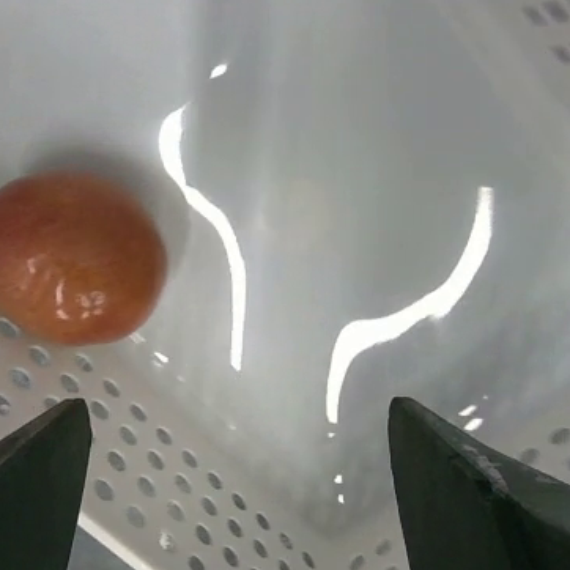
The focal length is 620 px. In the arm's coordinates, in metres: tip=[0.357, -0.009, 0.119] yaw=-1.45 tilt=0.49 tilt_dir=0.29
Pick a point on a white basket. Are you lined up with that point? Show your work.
White basket: at (436, 177)
Where the gripper would land: (260, 277)
Error right in the image ~ 0.064 m
Error up in the image ~ 0.041 m
Image right, in the arm's axes = (cos(yaw), sin(yaw)) = (cos(-1.45), sin(-1.45)) = (0.121, -0.993)
Image up, in the arm's axes = (-sin(yaw), cos(yaw)) = (0.993, 0.121)
Move = error right * image right + error up * image up = 0.064 * (0.121, -0.993) + 0.041 * (0.993, 0.121) = (0.048, -0.059) m
Target = tip + move = (0.357, -0.009) + (0.048, -0.059) = (0.405, -0.068) m
Distance to move = sqrt(0.048**2 + (-0.059)**2) = 0.076 m
Lined up (within 0.02 m)? 0.076 >= 0.02, so no
